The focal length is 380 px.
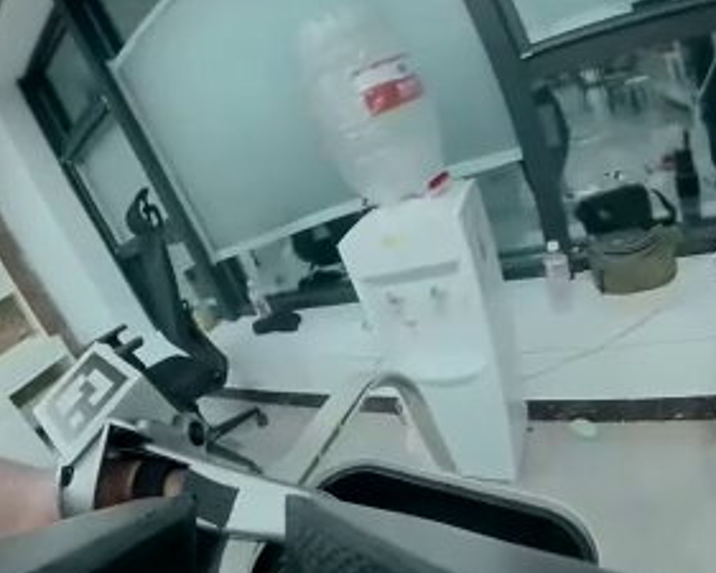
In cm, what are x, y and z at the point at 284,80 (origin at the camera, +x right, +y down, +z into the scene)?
(-25.5, -82.6, 142.9)

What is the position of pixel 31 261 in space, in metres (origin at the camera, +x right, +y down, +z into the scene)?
(-2.726, -0.275, 2.489)

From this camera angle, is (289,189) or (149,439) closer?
(149,439)

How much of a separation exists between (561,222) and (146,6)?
202.4 centimetres

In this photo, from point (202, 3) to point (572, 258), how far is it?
1.707m

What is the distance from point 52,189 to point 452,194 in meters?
2.606

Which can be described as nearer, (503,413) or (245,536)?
(245,536)

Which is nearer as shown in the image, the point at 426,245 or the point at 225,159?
the point at 426,245

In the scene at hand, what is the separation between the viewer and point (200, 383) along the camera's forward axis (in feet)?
4.971

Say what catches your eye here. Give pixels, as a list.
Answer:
- bin (454, 513)

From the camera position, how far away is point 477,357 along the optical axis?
3.088 feet

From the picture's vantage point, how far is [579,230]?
1.447 meters

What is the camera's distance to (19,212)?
2205 mm

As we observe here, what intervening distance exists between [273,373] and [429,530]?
1.847 metres

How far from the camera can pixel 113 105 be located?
1669mm

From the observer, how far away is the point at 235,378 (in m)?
2.007

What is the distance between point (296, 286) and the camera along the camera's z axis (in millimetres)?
2068

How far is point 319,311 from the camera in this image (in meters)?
1.848
